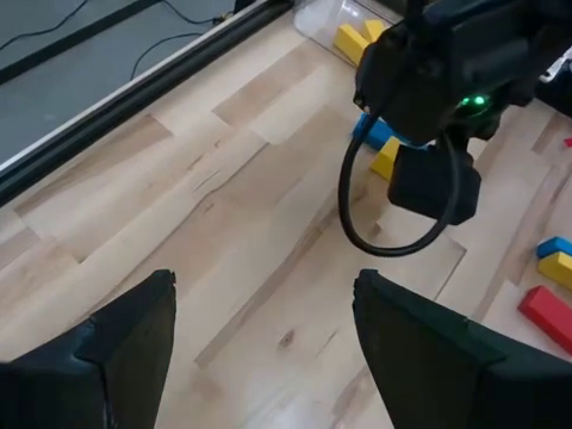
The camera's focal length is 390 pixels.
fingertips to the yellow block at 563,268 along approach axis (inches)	9.4
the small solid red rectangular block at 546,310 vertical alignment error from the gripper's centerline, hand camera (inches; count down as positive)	5.8
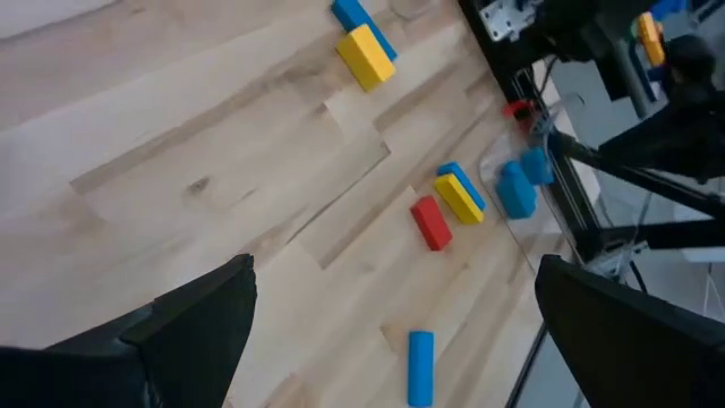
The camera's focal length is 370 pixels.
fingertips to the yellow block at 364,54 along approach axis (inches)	12.6
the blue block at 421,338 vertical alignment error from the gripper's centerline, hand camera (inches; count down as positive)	8.4
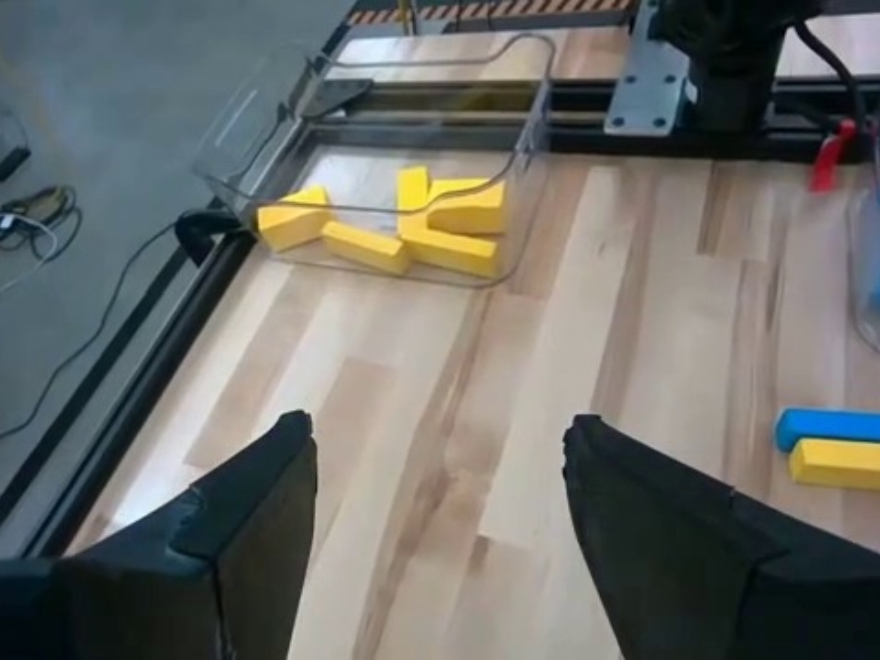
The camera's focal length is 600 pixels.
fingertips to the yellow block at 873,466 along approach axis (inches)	6.0
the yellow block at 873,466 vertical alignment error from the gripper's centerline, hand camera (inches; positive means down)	4.0
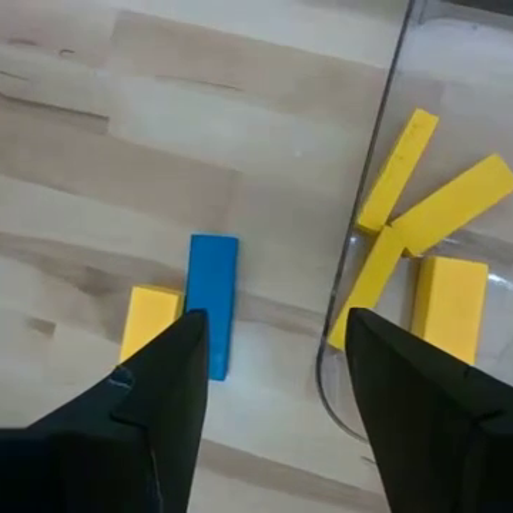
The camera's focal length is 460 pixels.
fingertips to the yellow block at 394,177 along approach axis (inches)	6.8
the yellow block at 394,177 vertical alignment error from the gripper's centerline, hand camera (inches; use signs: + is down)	-0.1
